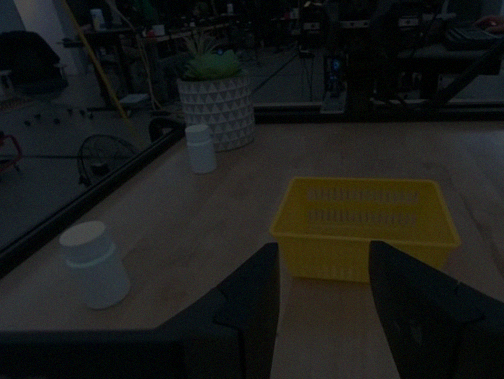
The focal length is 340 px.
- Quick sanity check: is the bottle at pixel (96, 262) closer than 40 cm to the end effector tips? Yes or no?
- yes
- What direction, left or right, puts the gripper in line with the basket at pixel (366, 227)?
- The basket at pixel (366, 227)? right.
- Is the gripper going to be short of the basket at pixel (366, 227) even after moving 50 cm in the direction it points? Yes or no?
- no
